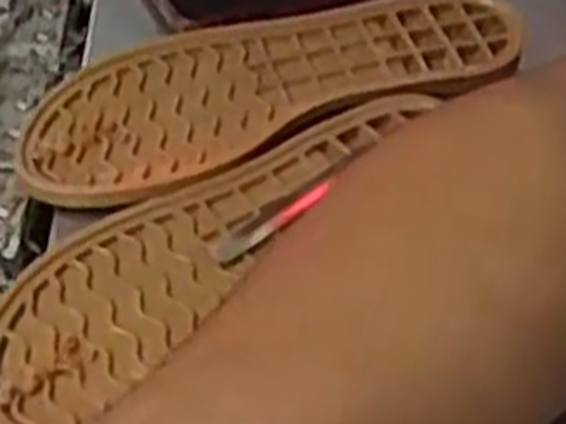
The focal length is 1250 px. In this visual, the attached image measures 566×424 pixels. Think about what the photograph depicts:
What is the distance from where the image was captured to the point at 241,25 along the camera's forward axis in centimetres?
57.1

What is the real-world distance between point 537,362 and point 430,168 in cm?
6.6

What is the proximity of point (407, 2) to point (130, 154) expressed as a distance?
15.6 centimetres

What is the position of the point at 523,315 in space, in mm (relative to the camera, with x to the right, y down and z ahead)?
(71, 30, 377)

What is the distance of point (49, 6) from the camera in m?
0.63

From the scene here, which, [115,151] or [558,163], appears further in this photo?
[115,151]

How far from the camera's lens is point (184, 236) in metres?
0.49

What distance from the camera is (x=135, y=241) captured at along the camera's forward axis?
488mm

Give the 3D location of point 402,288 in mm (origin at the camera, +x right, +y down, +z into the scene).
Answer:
(34, 22, 367)

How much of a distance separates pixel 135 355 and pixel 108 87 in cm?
14.6

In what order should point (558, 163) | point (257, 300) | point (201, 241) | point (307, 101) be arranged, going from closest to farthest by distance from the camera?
point (257, 300)
point (558, 163)
point (201, 241)
point (307, 101)

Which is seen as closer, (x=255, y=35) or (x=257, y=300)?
(x=257, y=300)

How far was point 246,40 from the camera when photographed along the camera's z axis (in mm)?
568

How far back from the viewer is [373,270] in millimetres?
368

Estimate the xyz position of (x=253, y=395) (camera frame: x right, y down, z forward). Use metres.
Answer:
(-0.008, 0.048, 0.331)

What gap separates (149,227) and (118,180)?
0.03 m

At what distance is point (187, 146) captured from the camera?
52.4 centimetres

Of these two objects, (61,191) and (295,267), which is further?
(61,191)

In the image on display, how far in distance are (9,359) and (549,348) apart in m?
0.19

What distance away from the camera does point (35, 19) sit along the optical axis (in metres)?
0.62

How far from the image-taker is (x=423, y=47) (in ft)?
1.87

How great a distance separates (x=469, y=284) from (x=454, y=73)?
0.657 ft

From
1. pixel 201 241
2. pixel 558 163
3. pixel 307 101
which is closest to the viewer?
pixel 558 163
